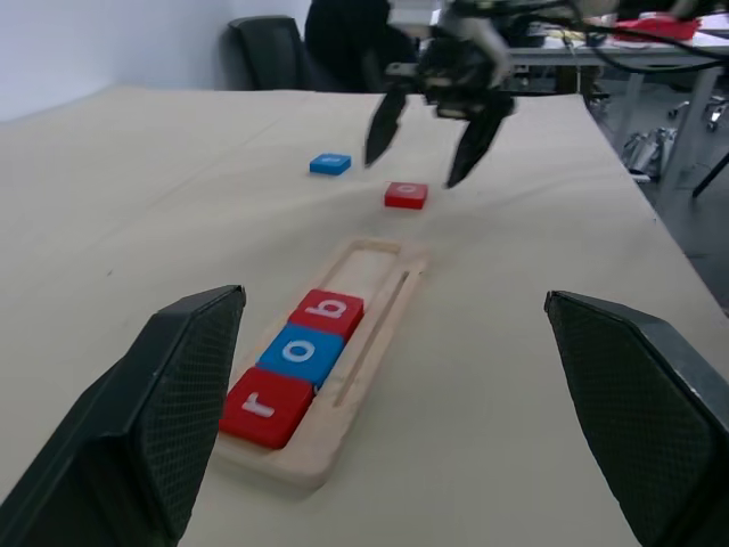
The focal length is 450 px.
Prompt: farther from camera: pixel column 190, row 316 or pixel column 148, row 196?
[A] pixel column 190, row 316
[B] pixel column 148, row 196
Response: B

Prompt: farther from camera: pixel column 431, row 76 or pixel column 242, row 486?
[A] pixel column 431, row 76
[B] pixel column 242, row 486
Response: A

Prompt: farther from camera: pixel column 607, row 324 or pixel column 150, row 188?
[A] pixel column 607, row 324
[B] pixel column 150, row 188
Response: B

